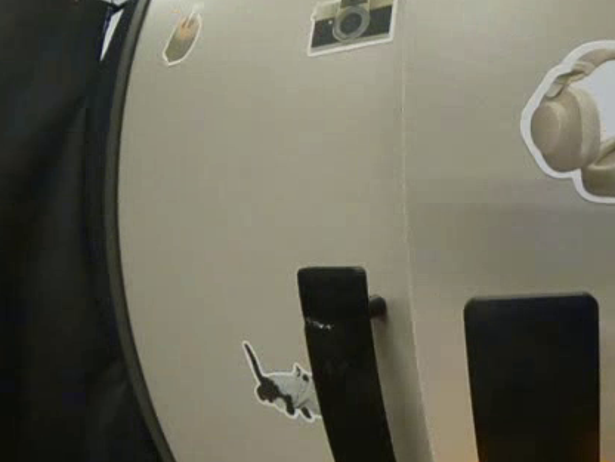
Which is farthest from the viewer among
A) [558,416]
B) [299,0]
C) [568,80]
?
[299,0]

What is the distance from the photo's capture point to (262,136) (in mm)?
203

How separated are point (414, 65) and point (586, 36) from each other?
5.9cm

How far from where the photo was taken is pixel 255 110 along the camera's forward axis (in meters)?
0.206

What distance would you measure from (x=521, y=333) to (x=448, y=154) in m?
0.074

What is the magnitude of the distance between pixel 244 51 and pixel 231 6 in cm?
3.4

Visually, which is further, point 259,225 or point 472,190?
point 259,225

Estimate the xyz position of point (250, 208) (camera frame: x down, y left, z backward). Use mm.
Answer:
(-11, 26, -207)

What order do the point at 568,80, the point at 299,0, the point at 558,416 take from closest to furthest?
the point at 558,416 → the point at 568,80 → the point at 299,0

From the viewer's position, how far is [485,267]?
0.139m

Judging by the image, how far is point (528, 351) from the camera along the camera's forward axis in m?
0.093

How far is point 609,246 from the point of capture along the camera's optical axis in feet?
0.388

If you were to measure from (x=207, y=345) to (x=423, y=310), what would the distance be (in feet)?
0.417

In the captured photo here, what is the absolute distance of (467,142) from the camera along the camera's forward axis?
142 millimetres

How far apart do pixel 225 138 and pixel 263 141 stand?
0.93 inches

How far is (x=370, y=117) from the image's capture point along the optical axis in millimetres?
174

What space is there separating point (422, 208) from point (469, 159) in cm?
2.3

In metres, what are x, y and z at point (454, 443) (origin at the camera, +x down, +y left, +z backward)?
(0.083, -0.044, -0.144)

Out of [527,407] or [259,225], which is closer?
[527,407]

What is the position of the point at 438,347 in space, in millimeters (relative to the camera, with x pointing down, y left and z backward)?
(43, -41, -146)

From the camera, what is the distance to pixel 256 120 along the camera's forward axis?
205 millimetres

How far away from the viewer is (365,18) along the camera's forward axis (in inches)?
6.96

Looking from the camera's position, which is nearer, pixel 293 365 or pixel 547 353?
pixel 547 353
